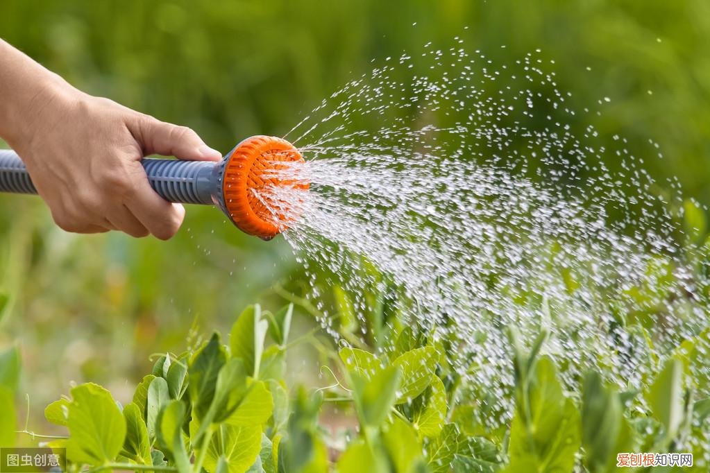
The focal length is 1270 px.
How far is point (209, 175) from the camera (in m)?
0.93
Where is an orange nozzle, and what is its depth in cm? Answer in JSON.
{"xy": [256, 181], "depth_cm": 91.4}
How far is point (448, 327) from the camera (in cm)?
81.3
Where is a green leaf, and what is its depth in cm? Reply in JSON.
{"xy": [205, 374], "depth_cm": 63.4}
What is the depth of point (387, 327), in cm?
81.0
